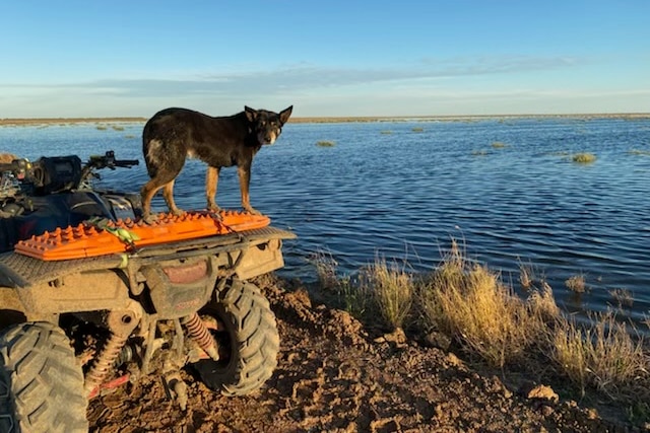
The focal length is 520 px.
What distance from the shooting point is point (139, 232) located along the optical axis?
3.26 metres

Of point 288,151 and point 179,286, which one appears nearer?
point 179,286

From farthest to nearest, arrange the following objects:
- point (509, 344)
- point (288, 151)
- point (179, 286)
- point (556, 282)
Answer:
1. point (288, 151)
2. point (556, 282)
3. point (509, 344)
4. point (179, 286)

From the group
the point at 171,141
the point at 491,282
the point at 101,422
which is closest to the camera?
the point at 101,422

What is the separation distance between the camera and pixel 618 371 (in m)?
5.12

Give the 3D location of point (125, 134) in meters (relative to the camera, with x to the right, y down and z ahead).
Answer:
(-24.51, -10.10, 63.72)

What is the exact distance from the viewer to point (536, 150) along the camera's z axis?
34.7 m

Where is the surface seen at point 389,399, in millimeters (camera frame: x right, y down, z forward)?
(564, 1599, 4539)

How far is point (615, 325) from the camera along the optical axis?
265 inches

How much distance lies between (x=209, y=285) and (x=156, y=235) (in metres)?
0.50

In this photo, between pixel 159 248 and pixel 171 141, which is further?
pixel 171 141

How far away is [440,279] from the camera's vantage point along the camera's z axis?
7953mm

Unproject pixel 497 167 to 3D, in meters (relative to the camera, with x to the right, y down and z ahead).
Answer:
(8.35, -2.36, 25.16)

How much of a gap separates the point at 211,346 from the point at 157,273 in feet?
3.59

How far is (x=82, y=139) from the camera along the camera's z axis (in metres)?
51.5

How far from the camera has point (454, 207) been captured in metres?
15.6

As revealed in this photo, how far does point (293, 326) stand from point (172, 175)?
2.58 metres

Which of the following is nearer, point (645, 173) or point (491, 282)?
point (491, 282)

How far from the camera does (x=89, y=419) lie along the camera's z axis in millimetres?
4121

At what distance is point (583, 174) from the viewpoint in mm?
21547

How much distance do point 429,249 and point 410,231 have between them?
168 cm

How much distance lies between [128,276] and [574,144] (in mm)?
41388

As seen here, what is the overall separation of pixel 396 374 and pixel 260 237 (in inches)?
87.4
